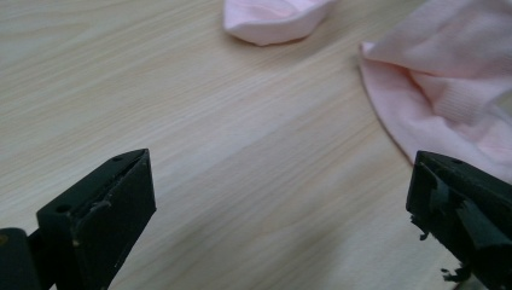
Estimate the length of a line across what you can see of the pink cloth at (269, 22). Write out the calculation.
Physical size ~ 6.4 cm
Edge pixels: (224, 22), (319, 22)
Size in the image = 319 - 224 = 95 px
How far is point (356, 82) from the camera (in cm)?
16.8
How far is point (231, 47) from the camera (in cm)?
17.3
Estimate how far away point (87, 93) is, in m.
0.146
